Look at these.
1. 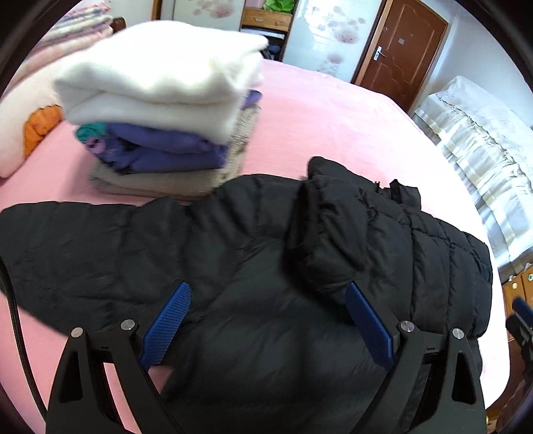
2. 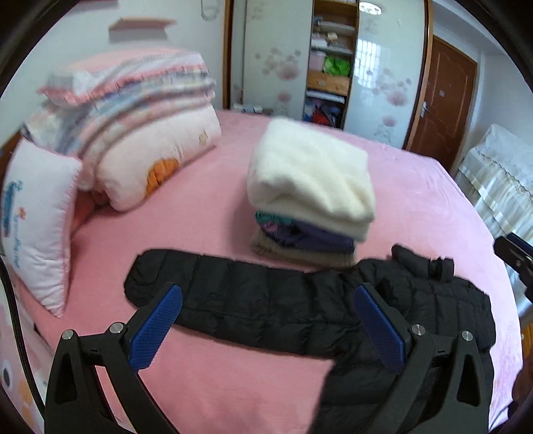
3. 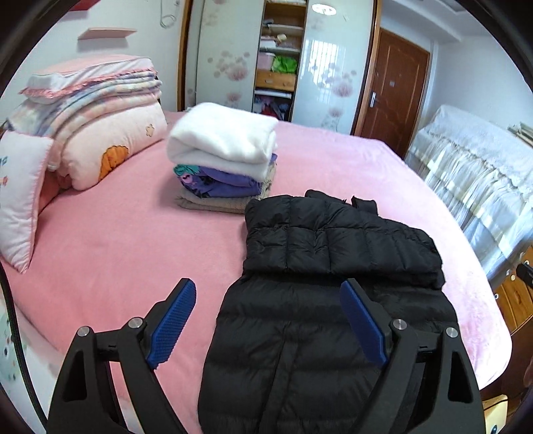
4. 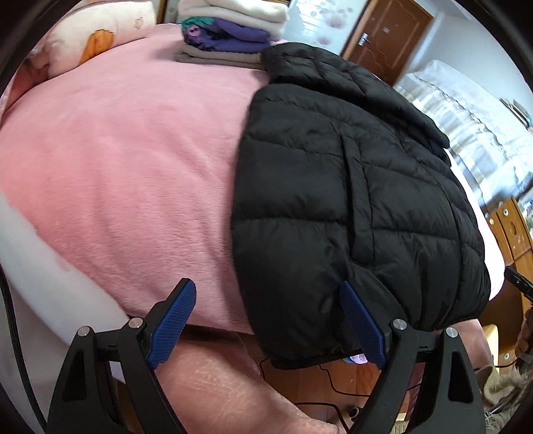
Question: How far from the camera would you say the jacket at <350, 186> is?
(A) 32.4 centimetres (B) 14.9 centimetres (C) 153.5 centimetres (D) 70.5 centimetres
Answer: B

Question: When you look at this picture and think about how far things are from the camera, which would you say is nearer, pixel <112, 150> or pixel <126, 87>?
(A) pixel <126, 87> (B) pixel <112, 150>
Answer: B

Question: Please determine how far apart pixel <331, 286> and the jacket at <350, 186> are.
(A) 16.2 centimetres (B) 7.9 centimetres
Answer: B

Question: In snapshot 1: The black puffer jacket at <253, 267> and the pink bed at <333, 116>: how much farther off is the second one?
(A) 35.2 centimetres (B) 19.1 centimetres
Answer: A

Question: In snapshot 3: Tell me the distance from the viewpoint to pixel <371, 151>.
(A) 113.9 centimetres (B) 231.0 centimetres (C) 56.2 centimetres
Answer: A

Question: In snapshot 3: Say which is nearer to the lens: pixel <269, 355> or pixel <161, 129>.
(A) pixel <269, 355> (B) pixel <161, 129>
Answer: A

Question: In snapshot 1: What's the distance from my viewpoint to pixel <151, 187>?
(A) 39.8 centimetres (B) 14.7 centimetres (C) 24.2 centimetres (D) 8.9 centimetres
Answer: C

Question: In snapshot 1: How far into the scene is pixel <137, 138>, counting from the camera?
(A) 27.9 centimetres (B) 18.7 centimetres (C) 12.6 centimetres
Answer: B

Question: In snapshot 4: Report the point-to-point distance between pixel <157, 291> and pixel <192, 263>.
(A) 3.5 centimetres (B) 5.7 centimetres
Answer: A

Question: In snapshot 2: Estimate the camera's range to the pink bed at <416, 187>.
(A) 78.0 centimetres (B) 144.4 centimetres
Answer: A

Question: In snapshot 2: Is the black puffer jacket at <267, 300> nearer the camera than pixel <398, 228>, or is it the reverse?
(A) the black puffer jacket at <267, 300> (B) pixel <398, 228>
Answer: A

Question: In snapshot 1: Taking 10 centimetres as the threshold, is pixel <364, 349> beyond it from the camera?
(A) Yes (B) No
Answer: A

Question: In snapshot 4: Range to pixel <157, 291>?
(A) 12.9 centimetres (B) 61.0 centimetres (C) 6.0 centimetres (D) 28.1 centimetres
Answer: A

